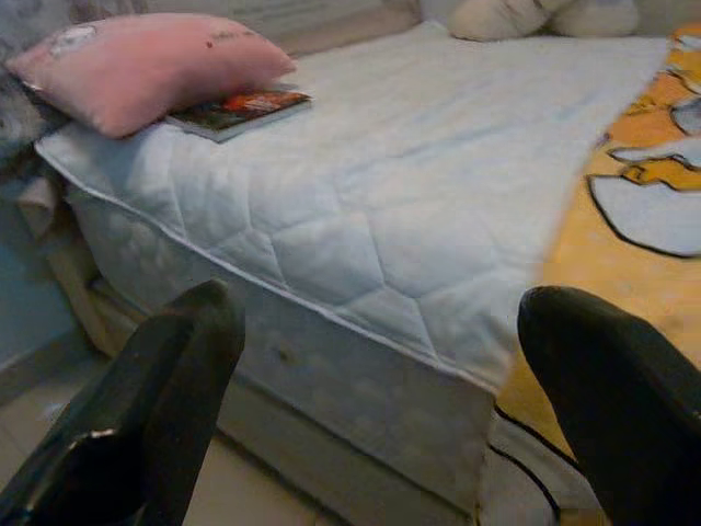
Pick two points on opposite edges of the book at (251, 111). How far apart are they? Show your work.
Real span ~ 19.9 cm
Edges: (184, 130), (309, 96)
Span in the image = sqrt((309 - 184)**2 + (130 - 96)**2) = 130 px
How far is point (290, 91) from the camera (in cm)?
76.6
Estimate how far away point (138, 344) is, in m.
0.069
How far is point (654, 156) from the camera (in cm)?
43.4
